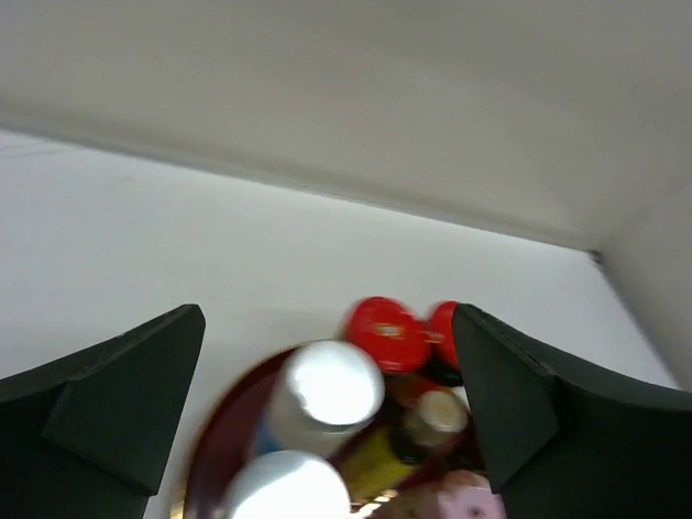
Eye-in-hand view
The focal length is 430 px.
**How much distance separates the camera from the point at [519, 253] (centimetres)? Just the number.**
72.8

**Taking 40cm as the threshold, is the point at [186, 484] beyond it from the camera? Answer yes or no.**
No.

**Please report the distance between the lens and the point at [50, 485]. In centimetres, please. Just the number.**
7.2

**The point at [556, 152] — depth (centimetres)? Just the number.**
66.0

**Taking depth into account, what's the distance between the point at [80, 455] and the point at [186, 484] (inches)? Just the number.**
10.4

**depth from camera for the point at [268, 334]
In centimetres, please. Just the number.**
44.4

